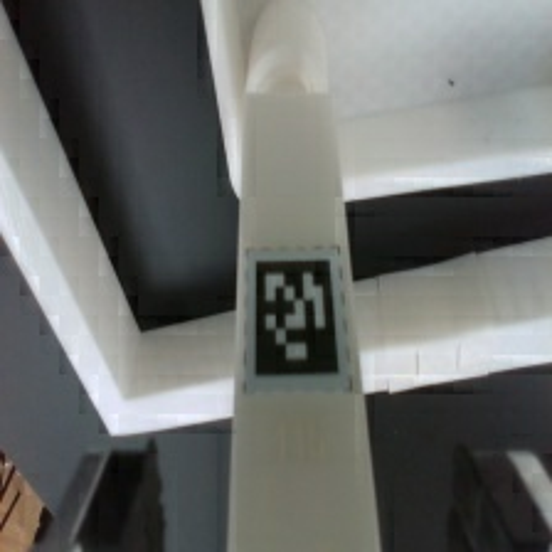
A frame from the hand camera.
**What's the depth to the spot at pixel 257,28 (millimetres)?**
166 millimetres

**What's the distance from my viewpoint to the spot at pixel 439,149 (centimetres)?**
16.5 centimetres

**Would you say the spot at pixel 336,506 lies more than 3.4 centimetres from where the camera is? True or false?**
true

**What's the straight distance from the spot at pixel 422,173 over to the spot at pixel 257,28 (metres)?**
0.077 metres

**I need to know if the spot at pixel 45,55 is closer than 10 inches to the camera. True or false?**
true

